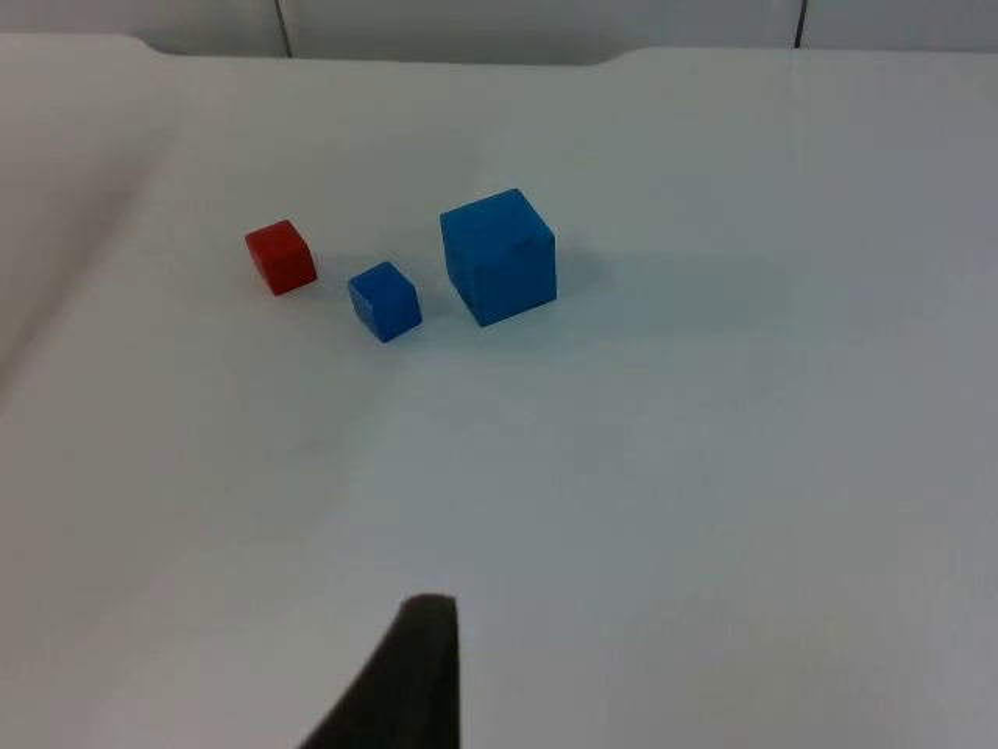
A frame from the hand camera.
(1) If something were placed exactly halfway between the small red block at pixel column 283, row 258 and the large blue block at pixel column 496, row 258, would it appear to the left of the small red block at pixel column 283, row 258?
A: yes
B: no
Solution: B
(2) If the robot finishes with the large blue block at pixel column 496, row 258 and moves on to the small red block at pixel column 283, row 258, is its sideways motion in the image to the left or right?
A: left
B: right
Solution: A
